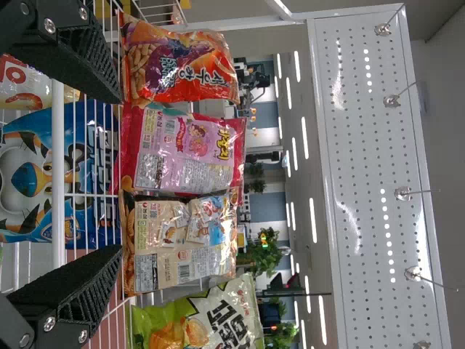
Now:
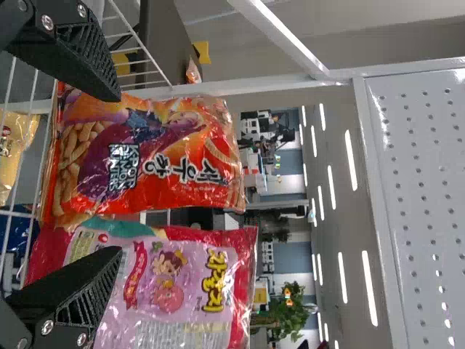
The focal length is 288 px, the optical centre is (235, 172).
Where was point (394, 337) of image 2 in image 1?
[323, 167]
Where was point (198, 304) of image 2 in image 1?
[215, 154]
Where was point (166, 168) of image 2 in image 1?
[192, 75]
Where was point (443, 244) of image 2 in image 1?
[352, 117]
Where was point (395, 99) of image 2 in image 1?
[332, 34]
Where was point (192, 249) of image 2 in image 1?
[209, 125]
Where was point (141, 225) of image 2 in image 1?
[178, 110]
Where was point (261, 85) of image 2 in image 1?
[248, 24]
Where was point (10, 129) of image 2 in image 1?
hidden
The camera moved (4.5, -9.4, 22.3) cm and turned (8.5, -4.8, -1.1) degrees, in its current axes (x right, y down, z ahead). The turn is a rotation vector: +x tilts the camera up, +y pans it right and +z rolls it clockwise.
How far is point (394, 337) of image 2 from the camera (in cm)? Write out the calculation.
In image 1: (323, 167)
Lens distortion: small
Corrected for the turn = (323, 167) rotated by (-8.5, 4.8, 1.1) degrees = (351, 212)
Parallax in y = 212 - 337 = -125 px
Pixels from centre = 212 - 172 = 40 px
Depth = (focal length · move down - pixels from centre · move ahead) / parallax = (288 · (-9.4) - 40 · 22.3) / (-125) = (-2707.2 - 892) / (-125) = -3599.2 / (-125) = 28.8 cm
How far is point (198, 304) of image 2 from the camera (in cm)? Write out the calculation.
In image 1: (215, 154)
Lens distortion: small
Corrected for the turn = (215, 154) rotated by (-8.5, 4.8, 1.1) degrees = (239, 197)
Parallax in y = 197 - 304 = -107 px
Pixels from centre = 197 - 172 = 25 px
Depth = (focal length · move down - pixels from centre · move ahead) / parallax = (288 · (-9.4) - 25 · 22.3) / (-107) = (-2707.2 - 557.5) / (-107) = -3264.7 / (-107) = 30.5 cm
